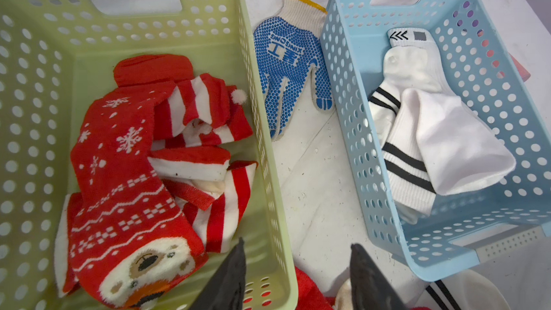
To slide the blue basket at (535, 201) to the horizontal centre of the photo, which way should it move, right or left?
Left
In a vertically flipped version of this photo, is the green basket at (60, 44) on the left or right?
Left
With the least rotation, the arm should get the green basket at (60, 44) off the edge of the image. Should the camera yaw right or left?
Right
